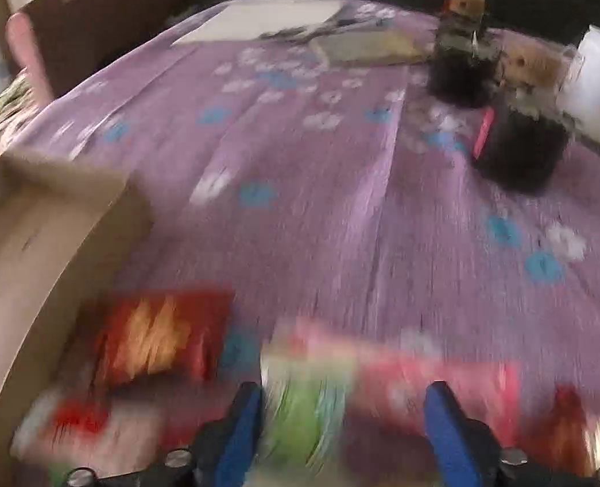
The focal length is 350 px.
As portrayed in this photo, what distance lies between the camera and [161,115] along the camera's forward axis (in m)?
0.272

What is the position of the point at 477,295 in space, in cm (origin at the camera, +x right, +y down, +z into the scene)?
(8.5, 2.3, 15.3)

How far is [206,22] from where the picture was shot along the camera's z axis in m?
0.446

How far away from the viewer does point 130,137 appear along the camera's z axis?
0.254 m

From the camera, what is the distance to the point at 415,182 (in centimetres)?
19.7

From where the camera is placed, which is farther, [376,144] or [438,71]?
[438,71]

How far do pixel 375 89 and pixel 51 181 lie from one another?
10.42 inches

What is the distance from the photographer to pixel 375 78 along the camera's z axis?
29.2 centimetres

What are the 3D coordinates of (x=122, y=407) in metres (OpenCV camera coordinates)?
(-0.080, 0.067, 0.128)

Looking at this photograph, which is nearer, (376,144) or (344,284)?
(344,284)

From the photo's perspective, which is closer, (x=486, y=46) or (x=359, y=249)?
(x=359, y=249)

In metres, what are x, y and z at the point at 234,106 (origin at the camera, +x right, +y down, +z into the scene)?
(-0.054, -0.112, 0.269)

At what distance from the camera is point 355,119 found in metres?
0.244

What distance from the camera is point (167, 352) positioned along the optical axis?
0.129 m

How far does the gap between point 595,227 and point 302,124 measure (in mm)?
213

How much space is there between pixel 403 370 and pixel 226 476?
7.5cm

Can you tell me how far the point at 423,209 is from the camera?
18.5 cm

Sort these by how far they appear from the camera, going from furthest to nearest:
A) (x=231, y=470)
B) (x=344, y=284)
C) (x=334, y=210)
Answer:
(x=334, y=210), (x=344, y=284), (x=231, y=470)

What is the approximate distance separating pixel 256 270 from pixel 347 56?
0.256 m

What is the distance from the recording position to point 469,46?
0.231 m

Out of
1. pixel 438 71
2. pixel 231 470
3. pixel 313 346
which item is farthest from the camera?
pixel 438 71

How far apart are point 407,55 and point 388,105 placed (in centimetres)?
11.2

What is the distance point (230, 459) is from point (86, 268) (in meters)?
0.122
